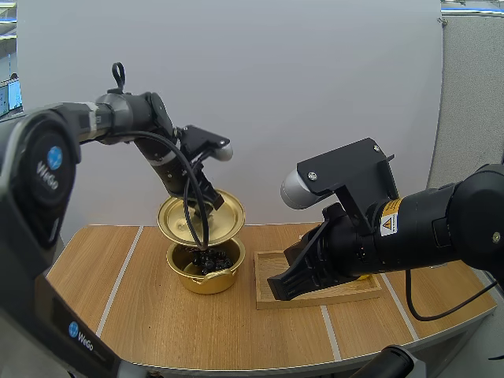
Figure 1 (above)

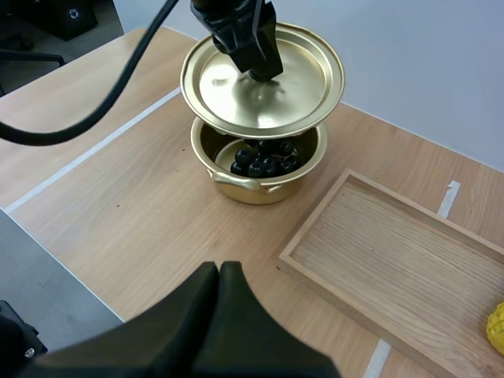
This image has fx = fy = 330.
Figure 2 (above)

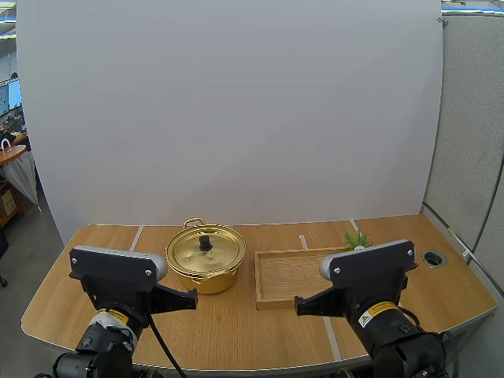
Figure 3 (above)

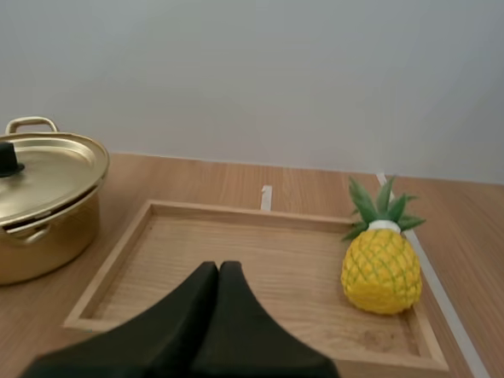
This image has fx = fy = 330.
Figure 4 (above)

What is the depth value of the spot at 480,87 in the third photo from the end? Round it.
That's 40cm.
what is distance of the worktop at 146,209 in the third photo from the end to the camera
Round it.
42cm from the camera.
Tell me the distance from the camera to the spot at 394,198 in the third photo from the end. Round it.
Approximately 40cm.
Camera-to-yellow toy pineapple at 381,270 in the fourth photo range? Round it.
The depth is 23cm.
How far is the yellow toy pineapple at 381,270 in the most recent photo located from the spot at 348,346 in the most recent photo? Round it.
That's roughly 6cm.
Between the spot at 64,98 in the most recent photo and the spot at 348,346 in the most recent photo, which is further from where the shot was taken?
The more distant is the spot at 64,98 in the most recent photo.
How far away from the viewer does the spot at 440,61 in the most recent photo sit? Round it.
39cm or so.
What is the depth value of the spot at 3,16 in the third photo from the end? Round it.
Approximately 170cm.
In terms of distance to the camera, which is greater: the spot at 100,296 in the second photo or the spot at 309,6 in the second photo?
The spot at 309,6 in the second photo lies farther out.
